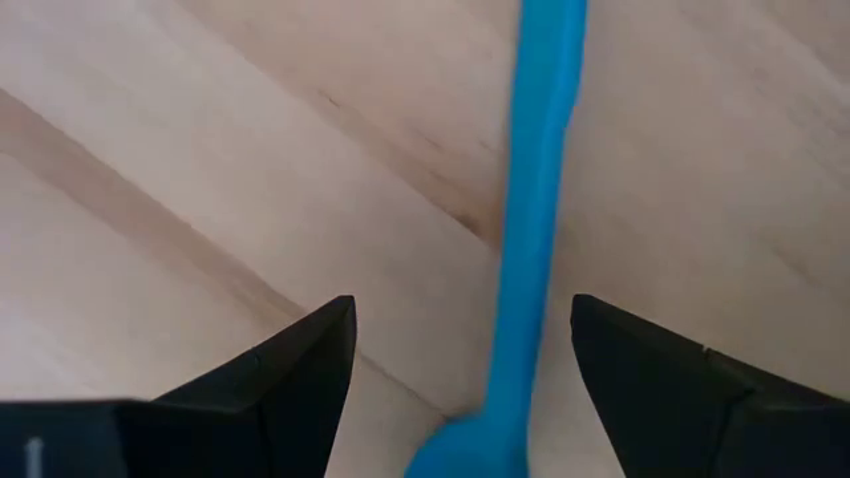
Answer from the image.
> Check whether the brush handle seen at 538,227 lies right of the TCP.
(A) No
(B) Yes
B
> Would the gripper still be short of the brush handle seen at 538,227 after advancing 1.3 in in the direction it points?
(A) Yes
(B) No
B
